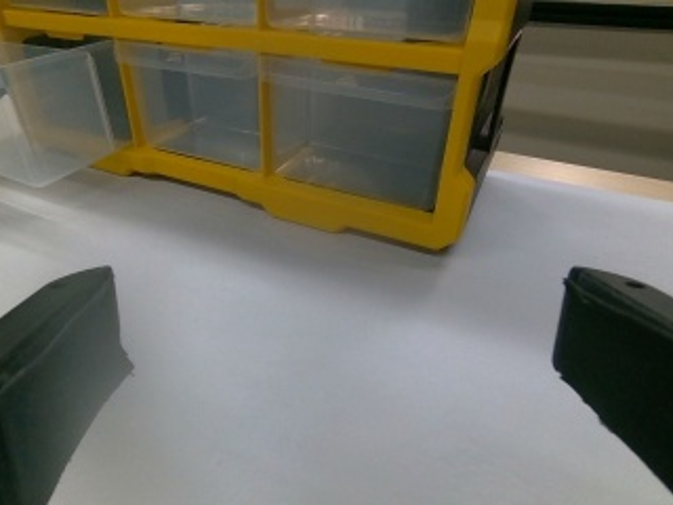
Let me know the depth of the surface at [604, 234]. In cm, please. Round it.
The scene depth at the surface at [604, 234] is 32 cm.
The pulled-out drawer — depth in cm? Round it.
From the lens, the pulled-out drawer is about 26 cm away.
